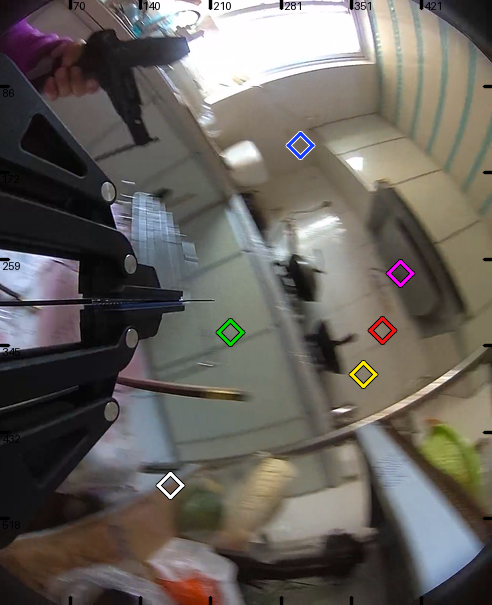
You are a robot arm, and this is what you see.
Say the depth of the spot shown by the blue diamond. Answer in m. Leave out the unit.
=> 1.54
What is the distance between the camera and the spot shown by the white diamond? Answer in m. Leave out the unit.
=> 0.32
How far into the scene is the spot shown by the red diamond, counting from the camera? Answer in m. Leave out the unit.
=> 1.27
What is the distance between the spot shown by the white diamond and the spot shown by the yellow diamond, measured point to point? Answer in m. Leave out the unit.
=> 1.30
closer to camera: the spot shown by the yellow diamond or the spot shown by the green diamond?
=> spot shown by the green diamond
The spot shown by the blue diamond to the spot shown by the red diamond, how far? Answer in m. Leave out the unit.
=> 1.53
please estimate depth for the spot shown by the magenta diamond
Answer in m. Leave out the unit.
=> 1.21
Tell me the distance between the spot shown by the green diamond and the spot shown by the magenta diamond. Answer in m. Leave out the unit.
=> 1.14
